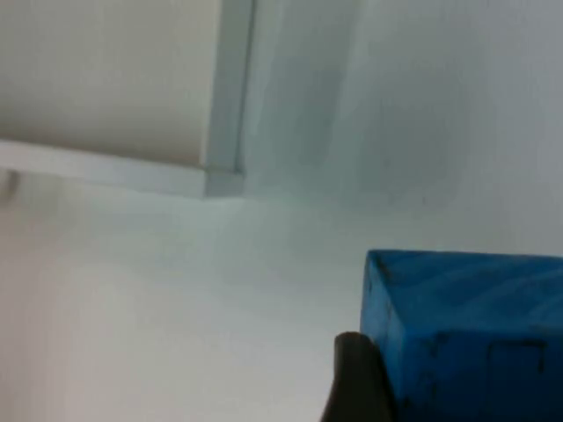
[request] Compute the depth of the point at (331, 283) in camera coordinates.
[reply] 0.274 m from the camera.
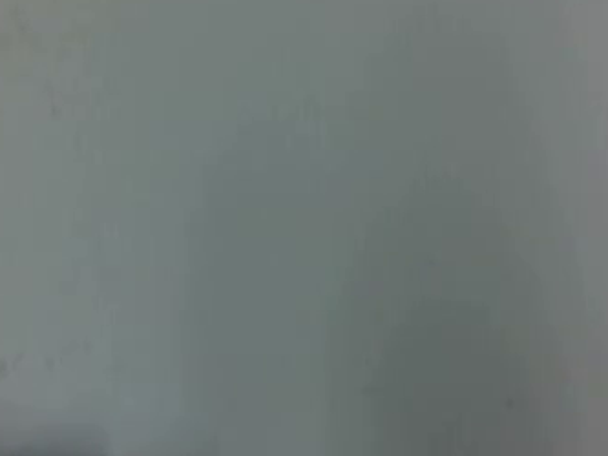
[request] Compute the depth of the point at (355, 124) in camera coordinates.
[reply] 0.389 m from the camera.
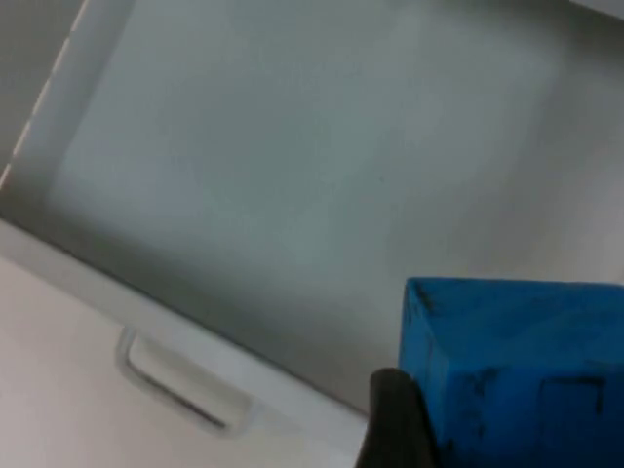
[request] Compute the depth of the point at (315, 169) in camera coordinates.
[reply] 0.296 m from the camera.
